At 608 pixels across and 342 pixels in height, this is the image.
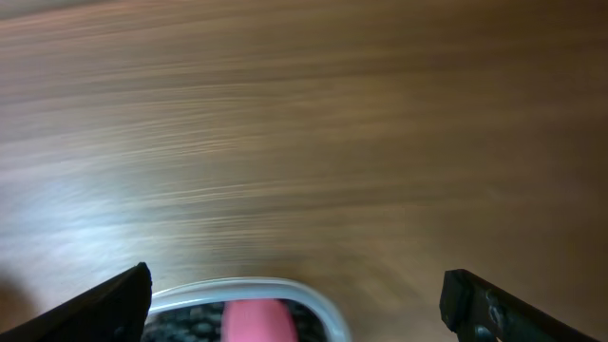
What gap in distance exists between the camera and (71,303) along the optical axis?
2.64 inches

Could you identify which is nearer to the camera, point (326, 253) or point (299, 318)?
point (299, 318)

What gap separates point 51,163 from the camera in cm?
29.4

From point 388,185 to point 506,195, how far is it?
3.94 inches

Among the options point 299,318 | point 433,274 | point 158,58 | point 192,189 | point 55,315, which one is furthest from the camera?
point 158,58

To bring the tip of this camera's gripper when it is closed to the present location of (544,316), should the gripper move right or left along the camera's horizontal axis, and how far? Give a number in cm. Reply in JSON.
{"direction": "right", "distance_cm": 5.2}

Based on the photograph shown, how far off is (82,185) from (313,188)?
0.219 meters

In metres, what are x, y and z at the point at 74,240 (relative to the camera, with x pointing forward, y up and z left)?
(0.279, -0.065, 0.207)

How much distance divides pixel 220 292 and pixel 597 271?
0.962ft

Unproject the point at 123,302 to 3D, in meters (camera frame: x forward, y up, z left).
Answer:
(0.080, -0.035, 0.046)

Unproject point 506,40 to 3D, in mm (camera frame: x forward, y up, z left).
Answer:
(285, 121, -192)

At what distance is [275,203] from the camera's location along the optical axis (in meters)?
0.272

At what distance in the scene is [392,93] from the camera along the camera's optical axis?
0.928 feet

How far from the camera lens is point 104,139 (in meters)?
0.295

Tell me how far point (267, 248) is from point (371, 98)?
0.164 m

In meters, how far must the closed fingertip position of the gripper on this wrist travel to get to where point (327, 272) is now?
0.174

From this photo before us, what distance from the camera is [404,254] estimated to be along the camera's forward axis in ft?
0.844

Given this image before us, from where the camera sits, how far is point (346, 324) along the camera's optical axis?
251 millimetres

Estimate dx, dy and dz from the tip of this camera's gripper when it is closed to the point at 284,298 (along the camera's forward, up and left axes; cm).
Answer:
(9.9, -4.6, 1.0)

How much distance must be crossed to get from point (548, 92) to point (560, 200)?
97mm

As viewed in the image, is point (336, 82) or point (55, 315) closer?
point (55, 315)

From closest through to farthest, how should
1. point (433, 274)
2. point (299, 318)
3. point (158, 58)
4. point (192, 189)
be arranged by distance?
1. point (299, 318)
2. point (433, 274)
3. point (192, 189)
4. point (158, 58)

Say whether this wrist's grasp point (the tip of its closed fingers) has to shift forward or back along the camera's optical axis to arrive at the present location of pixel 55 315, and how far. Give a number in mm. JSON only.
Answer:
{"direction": "back", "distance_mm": 33}

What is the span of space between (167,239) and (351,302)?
16.9 centimetres

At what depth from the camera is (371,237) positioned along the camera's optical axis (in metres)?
0.262

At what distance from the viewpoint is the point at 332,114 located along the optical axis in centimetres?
28.3

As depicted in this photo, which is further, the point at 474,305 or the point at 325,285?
the point at 325,285
